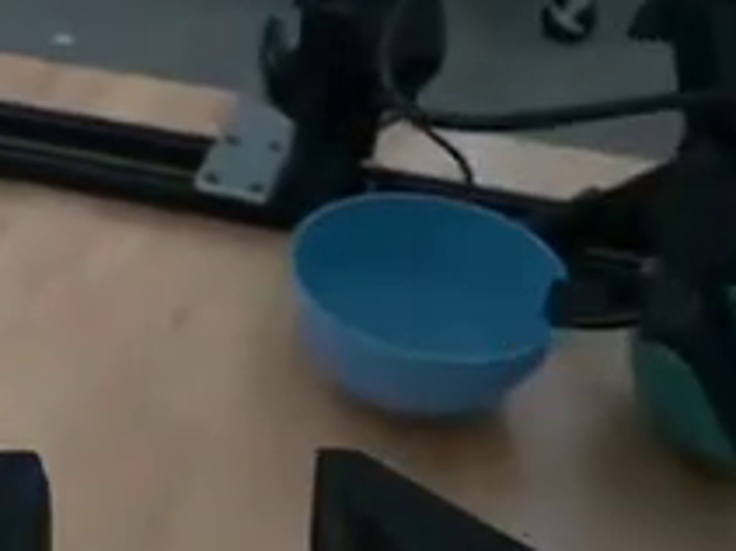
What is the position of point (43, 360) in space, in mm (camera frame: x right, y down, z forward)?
(-186, 49, 631)

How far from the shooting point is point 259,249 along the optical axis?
2.471 ft

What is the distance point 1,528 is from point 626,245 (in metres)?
0.715

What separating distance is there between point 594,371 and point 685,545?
129mm

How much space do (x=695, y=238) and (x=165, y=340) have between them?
31.0 cm

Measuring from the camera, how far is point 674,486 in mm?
635

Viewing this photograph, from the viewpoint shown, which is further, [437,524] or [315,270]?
[315,270]

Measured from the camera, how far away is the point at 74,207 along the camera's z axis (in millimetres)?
760

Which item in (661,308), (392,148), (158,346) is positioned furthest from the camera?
(392,148)

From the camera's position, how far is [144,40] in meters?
2.687

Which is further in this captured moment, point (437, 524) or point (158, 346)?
point (158, 346)

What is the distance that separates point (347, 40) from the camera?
27.13 inches

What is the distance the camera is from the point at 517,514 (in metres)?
0.600

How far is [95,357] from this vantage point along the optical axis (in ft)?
2.098

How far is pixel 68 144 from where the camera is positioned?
80.4 cm

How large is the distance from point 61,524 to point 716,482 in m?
0.341

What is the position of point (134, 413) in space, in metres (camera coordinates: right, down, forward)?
(-0.127, 0.076, 0.610)

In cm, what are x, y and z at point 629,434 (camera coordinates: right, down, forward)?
(13.6, 8.7, 66.2)

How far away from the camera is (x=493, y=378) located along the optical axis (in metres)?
0.593

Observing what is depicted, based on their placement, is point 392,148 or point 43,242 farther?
point 392,148

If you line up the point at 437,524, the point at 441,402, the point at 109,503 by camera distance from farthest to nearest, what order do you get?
the point at 441,402
the point at 109,503
the point at 437,524

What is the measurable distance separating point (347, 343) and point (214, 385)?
0.093 metres

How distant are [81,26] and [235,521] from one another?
7.703 ft
